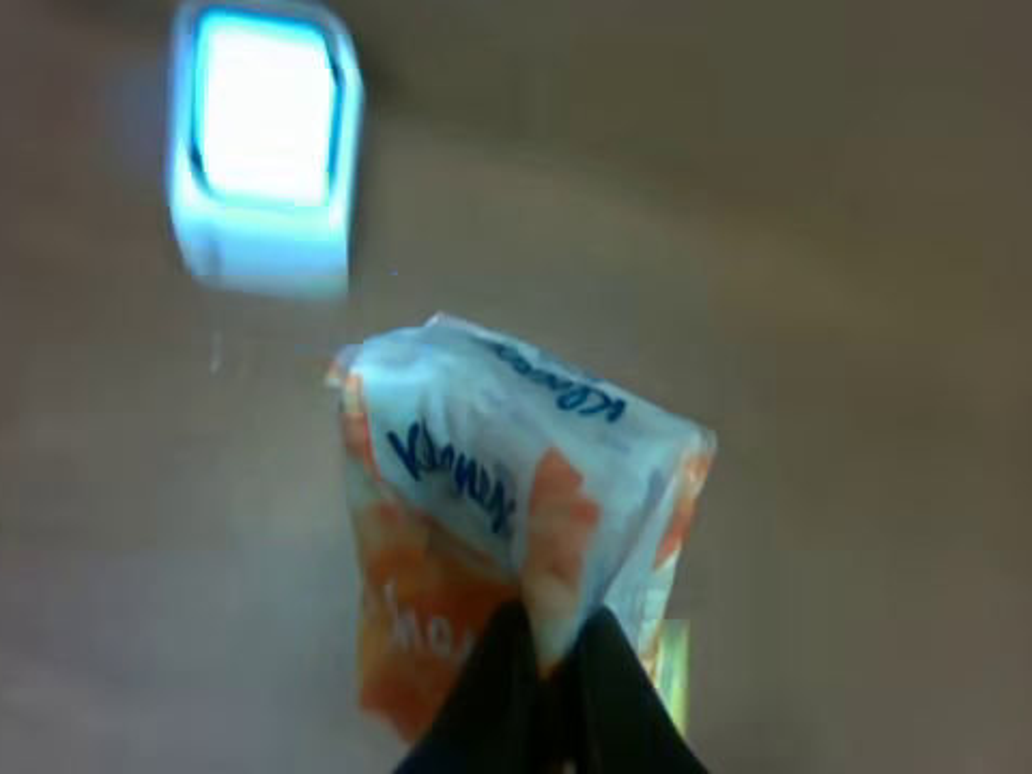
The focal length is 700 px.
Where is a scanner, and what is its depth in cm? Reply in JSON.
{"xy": [265, 138], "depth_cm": 35.5}
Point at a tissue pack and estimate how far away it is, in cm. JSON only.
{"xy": [508, 517], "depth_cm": 9.3}
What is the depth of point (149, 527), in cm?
36.2
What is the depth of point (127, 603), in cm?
35.2
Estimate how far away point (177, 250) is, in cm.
40.2
